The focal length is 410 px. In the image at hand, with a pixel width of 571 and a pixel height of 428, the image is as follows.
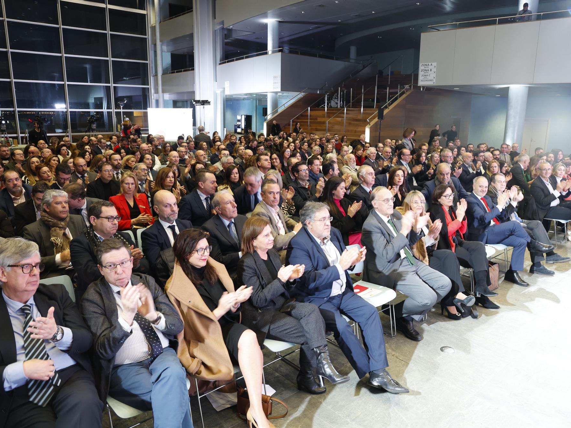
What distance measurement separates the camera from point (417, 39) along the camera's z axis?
65.7ft

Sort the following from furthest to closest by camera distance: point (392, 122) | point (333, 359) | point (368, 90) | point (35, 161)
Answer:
point (368, 90) → point (392, 122) → point (35, 161) → point (333, 359)

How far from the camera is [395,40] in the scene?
802 inches

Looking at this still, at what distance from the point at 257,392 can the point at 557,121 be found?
15.7m

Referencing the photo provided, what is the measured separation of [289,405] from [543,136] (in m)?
15.3

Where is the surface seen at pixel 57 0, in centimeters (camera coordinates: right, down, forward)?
(-920, -863, 1681)

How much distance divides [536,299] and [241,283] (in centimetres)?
339

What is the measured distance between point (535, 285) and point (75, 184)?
16.7ft

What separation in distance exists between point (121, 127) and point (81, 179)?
11541 millimetres

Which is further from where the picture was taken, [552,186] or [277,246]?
[552,186]

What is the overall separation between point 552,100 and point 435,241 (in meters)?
13.5

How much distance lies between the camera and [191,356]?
2.47m

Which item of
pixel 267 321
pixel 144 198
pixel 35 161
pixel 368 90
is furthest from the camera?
pixel 368 90

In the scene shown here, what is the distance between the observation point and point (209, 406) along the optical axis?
2.77 metres

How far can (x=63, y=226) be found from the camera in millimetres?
3414

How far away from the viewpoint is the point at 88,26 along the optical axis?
17721 mm

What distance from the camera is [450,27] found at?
1190cm

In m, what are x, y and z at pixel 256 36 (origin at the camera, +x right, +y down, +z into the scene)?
(-1.51, -9.31, 21.51)

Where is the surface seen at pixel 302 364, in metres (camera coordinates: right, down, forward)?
(0.12, 1.05, 2.86)

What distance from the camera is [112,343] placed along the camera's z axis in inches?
82.2

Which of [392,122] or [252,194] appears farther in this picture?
[392,122]

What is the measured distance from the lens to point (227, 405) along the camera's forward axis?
2.70 metres

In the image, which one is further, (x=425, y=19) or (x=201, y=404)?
(x=425, y=19)
